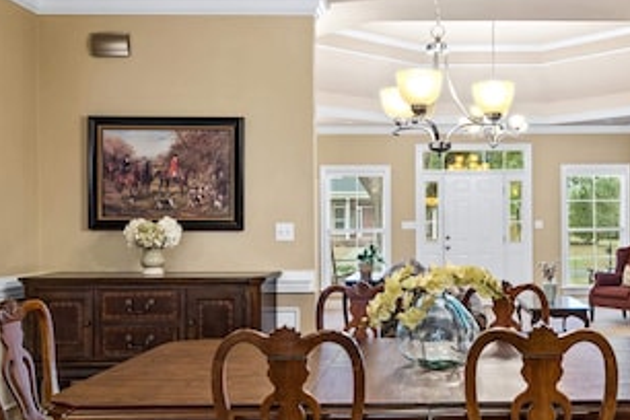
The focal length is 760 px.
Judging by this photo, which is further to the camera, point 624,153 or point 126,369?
point 624,153

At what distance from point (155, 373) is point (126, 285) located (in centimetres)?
165

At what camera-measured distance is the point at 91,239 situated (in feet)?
16.3

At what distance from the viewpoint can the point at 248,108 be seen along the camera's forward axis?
479 cm

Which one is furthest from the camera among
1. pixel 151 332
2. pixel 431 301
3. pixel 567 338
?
pixel 151 332

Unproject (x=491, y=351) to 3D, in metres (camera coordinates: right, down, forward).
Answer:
(0.72, 0.58, 3.03)

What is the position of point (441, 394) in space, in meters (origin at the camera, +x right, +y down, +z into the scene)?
(0.40, 0.57, 2.32)

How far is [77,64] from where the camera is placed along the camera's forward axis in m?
4.97

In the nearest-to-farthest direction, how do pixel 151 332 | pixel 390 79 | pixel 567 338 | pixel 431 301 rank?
pixel 567 338, pixel 431 301, pixel 151 332, pixel 390 79

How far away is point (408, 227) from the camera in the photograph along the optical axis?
33.9 feet

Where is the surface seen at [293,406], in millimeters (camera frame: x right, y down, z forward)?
(-52, 544, 2142)

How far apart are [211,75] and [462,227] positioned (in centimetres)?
614

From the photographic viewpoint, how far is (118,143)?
16.1 feet

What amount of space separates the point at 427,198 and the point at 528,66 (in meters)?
2.67

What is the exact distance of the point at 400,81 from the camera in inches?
127

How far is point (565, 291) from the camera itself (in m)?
9.94

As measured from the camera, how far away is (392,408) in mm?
2255

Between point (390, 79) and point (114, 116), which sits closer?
point (114, 116)

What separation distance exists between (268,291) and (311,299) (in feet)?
1.05

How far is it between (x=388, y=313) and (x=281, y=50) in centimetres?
249

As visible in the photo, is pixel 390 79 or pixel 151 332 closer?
pixel 151 332

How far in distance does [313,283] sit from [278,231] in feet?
1.26

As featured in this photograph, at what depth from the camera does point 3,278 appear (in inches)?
181
